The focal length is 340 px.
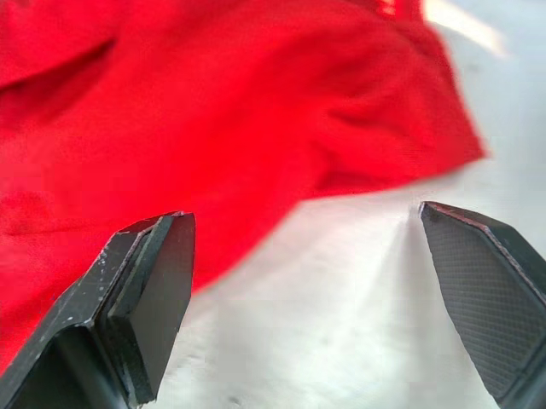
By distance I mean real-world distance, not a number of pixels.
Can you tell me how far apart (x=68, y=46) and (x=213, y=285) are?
9.3 cm

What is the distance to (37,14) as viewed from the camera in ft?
0.369

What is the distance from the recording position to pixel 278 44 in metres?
0.104

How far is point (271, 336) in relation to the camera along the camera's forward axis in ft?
0.354

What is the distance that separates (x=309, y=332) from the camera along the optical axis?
4.25 inches

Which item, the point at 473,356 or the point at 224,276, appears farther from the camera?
the point at 224,276

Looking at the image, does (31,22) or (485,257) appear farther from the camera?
(31,22)

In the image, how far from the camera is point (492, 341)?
7.0cm

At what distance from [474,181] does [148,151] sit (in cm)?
11.0

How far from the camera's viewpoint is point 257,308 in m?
0.110

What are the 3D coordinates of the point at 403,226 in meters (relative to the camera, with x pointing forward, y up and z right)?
(0.109, -0.007, 0.042)

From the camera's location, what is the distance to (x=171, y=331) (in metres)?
0.077

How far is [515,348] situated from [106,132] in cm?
11.9

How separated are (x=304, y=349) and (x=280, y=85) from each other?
0.085 m

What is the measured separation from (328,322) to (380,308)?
0.017 meters

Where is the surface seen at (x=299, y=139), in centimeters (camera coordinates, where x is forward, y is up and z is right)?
(10.8, 2.1, 0.8)

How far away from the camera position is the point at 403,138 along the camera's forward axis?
4.22 inches

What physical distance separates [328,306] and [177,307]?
5.0 cm

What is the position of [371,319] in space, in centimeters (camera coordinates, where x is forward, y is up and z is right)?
(10.8, -3.7, 3.1)

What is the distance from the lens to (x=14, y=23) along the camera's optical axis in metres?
0.113
